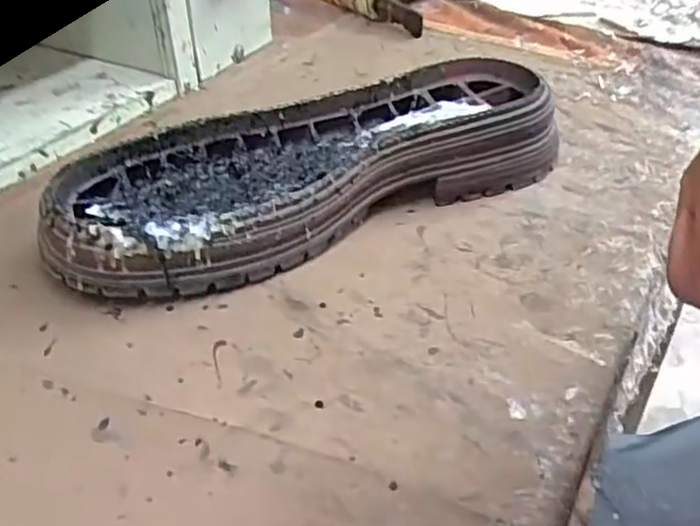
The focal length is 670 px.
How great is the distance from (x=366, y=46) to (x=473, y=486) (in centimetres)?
37.3

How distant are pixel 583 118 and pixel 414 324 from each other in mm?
210

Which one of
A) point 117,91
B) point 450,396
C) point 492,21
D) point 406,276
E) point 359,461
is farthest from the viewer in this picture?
point 492,21

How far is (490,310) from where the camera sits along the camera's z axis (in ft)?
0.885

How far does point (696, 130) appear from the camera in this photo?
0.388 metres

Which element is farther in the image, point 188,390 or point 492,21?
point 492,21

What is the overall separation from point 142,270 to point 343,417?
3.94 inches

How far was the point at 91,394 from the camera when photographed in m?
0.237

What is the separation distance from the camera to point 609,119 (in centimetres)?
39.9

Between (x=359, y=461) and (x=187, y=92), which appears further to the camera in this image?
(x=187, y=92)

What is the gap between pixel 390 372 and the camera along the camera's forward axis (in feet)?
0.804

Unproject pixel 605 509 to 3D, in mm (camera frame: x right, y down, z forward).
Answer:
(118, 114, 309)

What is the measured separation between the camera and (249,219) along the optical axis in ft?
0.899

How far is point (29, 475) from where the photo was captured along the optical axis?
21.3 cm

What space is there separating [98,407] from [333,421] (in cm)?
8.2

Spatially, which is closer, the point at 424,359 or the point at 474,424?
the point at 474,424

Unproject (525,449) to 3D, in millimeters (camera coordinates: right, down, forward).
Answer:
(57, 61, 218)

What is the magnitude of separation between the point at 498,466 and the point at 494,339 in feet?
0.187

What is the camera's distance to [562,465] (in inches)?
8.43

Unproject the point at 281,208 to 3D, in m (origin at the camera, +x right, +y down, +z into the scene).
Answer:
(-0.029, -0.023, 0.281)

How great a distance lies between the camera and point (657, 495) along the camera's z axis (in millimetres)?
311

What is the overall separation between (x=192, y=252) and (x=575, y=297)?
0.511 ft

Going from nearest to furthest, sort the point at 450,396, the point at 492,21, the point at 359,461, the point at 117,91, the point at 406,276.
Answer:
the point at 359,461 < the point at 450,396 < the point at 406,276 < the point at 117,91 < the point at 492,21
